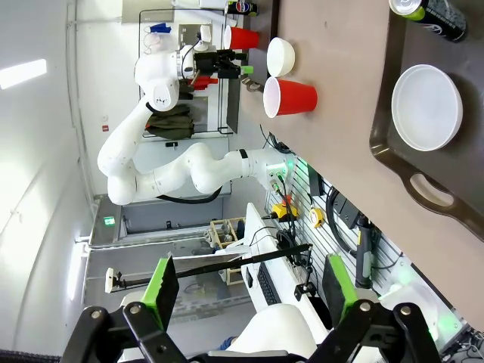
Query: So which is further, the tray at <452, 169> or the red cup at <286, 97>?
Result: the red cup
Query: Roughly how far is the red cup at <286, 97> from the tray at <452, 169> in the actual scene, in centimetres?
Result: about 38.4 centimetres
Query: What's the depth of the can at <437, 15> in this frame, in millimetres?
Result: about 204 millimetres
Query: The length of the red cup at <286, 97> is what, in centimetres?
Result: about 13.1 centimetres
